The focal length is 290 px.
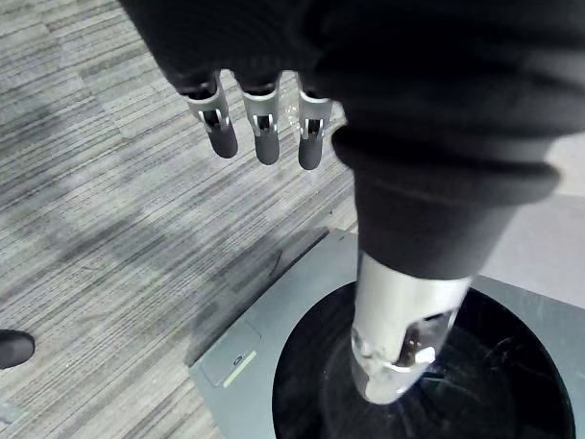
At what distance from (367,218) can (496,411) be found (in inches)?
18.76

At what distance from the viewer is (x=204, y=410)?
2.390ft

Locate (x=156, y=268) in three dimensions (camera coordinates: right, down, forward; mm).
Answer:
(-286, 103, 611)

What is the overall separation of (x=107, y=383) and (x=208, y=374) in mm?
201

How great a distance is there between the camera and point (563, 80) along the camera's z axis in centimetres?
3.8

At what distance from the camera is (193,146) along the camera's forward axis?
0.61 meters

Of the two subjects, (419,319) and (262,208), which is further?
(262,208)

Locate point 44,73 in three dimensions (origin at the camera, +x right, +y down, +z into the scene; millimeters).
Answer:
(-394, -232, 473)

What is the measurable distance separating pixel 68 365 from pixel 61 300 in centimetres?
13.3

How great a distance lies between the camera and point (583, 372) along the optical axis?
360 mm

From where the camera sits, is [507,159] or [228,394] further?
[228,394]

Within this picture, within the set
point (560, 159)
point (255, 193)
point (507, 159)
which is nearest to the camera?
point (507, 159)

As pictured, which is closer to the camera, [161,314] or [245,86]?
[245,86]

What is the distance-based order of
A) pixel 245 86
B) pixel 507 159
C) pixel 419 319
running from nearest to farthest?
pixel 507 159, pixel 419 319, pixel 245 86

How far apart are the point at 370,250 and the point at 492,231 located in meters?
0.02

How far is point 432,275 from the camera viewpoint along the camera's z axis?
6.2 centimetres

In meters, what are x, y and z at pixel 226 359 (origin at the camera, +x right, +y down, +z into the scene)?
(-0.153, 0.326, 0.666)

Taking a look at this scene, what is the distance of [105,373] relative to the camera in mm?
586

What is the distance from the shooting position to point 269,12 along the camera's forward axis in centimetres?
4.7

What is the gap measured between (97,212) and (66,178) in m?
0.07

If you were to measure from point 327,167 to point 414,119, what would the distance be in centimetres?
79.8

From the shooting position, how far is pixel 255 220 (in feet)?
2.39

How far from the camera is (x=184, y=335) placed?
66.6cm
